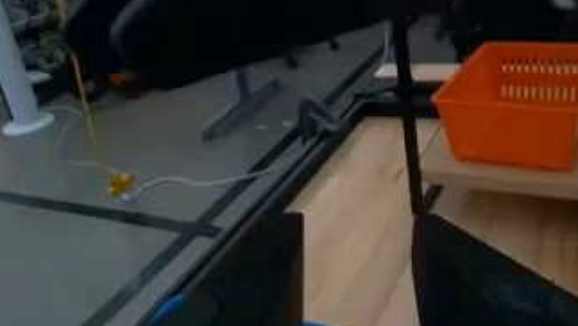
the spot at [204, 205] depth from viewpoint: 235 centimetres
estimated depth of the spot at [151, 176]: 265 centimetres
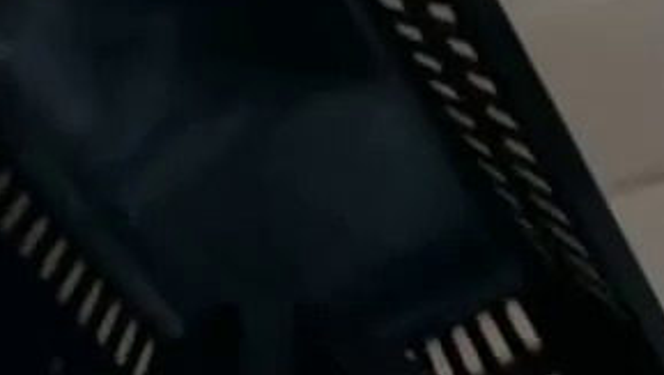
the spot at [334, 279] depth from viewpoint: 19 centimetres
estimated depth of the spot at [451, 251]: 19 centimetres
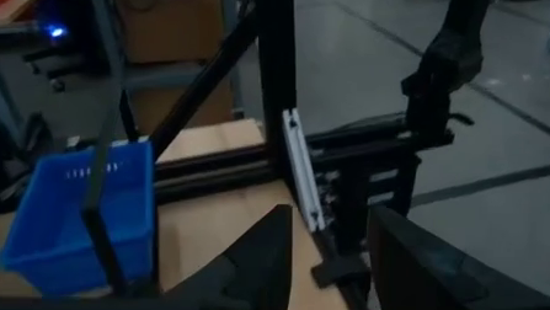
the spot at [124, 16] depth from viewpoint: 214 centimetres
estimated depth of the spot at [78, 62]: 306 centimetres
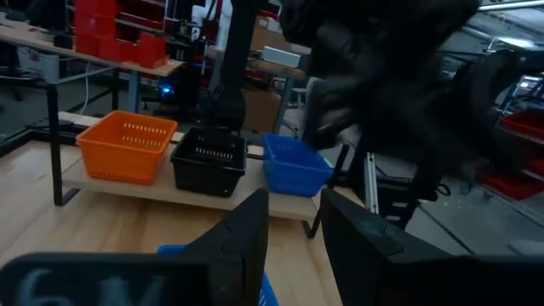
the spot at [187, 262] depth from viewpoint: 3 centimetres
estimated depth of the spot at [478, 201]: 359 centimetres
